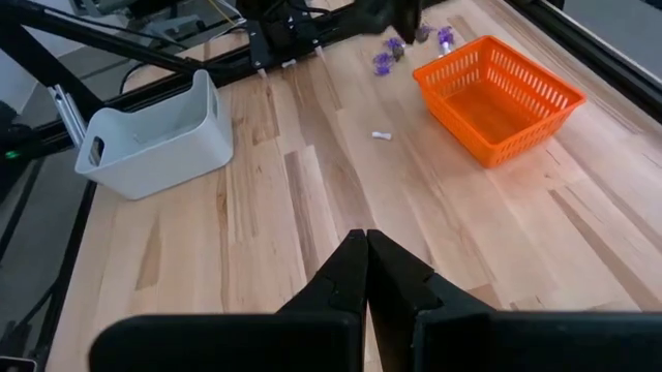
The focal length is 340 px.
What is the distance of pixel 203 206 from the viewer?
45.0 centimetres

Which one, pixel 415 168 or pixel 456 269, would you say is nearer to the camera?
pixel 456 269

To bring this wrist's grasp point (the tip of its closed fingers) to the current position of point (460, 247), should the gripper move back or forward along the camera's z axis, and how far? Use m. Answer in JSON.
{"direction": "forward", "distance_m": 0.221}

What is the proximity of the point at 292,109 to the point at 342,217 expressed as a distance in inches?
8.60

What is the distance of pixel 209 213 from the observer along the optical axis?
44.0 centimetres

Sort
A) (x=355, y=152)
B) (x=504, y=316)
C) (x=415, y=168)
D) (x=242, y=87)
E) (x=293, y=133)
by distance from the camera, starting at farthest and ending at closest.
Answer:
(x=242, y=87) > (x=293, y=133) > (x=355, y=152) > (x=415, y=168) > (x=504, y=316)

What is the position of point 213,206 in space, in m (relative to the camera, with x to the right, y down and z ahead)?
(-0.165, 0.027, 0.445)

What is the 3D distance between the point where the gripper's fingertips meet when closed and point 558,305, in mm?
260

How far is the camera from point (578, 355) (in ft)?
0.114

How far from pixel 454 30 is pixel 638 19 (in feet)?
5.707

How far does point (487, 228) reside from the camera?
1.096ft

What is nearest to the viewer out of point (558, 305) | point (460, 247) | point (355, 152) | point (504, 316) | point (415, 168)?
point (504, 316)

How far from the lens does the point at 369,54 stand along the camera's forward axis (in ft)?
1.792

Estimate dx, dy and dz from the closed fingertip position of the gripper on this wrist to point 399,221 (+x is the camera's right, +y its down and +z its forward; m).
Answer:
(0.057, 0.021, 0.254)

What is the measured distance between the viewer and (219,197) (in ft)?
1.478

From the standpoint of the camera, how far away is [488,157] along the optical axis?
348mm

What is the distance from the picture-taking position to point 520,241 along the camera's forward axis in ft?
1.045

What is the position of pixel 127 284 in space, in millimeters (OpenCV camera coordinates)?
(-258, 122, 407)

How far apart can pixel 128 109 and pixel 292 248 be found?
477 millimetres

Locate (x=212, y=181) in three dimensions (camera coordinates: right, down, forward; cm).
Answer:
(-17.6, -0.6, 47.2)

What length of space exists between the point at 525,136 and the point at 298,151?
0.902ft

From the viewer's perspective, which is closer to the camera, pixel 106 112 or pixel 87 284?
pixel 87 284

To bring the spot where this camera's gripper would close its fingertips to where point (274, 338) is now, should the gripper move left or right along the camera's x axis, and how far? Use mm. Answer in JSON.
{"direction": "left", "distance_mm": 17}

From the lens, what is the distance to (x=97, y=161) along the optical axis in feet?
1.574

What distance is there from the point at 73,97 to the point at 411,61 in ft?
1.821

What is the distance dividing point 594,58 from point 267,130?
1.439 ft

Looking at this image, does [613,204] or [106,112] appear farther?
[106,112]
